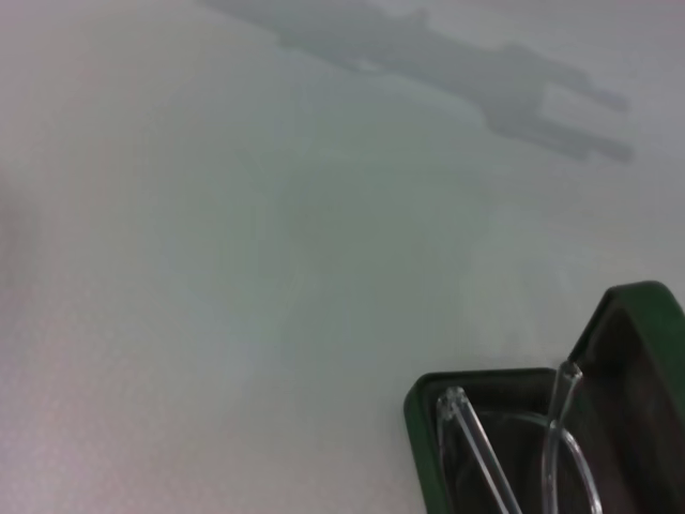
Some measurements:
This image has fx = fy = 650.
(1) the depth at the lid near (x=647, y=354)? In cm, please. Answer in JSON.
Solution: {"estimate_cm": 19.0}
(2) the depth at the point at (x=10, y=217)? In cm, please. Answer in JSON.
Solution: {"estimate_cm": 25.3}
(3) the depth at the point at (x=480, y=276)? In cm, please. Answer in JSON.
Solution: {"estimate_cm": 29.2}
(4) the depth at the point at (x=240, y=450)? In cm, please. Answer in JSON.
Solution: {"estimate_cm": 22.0}
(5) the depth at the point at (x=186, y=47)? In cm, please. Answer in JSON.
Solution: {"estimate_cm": 34.3}
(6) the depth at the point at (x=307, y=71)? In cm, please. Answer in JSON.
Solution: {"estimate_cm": 35.5}
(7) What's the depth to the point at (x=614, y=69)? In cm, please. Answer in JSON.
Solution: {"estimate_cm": 43.6}
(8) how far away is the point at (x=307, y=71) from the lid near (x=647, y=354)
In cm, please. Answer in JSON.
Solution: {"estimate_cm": 23.7}
